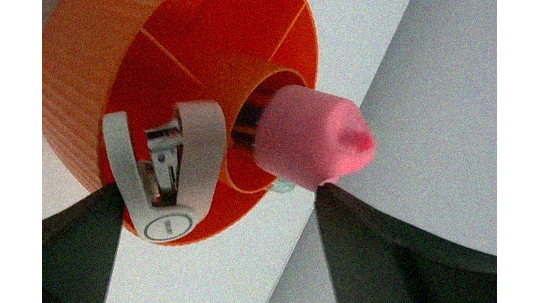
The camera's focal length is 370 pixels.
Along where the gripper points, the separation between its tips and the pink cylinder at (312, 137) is 1.2cm.
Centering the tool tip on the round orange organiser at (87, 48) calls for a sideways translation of 5.2cm left.
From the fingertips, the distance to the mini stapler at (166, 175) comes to 2.6cm.
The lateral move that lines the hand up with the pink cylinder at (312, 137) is 3.7cm right.
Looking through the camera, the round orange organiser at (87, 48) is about 14.7cm away.
